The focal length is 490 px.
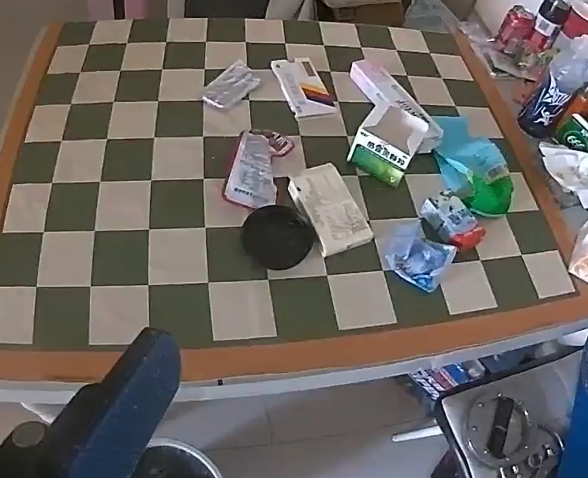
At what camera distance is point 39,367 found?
0.476 m

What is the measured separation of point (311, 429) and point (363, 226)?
0.724 m

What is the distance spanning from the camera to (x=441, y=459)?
1148 mm

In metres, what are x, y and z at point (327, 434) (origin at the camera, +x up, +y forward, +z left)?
(-0.495, 1.159, -0.071)

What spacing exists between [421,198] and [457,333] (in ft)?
0.705

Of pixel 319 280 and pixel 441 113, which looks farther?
pixel 441 113

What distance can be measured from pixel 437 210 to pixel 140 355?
0.608m

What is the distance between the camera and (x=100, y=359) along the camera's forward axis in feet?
1.630

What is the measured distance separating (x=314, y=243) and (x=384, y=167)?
6.48 inches

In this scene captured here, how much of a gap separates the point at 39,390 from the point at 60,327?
0.078 m

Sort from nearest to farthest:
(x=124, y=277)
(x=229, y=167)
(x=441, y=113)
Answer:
(x=124, y=277), (x=229, y=167), (x=441, y=113)

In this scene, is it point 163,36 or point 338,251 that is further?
point 163,36

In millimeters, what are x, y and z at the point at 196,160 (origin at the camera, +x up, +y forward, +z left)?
(107, 667, 138)

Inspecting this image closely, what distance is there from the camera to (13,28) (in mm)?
1803

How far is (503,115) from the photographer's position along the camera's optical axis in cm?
83.9

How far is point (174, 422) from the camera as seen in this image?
1123mm

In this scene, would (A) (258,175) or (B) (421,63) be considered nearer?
(A) (258,175)

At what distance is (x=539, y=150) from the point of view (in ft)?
2.621

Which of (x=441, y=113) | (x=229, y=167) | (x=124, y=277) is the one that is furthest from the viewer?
(x=441, y=113)

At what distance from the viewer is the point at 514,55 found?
94.8 centimetres

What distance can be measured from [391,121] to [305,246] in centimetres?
22.9

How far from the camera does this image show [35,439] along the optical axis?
0.077m

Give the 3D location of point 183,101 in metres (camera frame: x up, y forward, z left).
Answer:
(0.209, 0.725, 0.178)
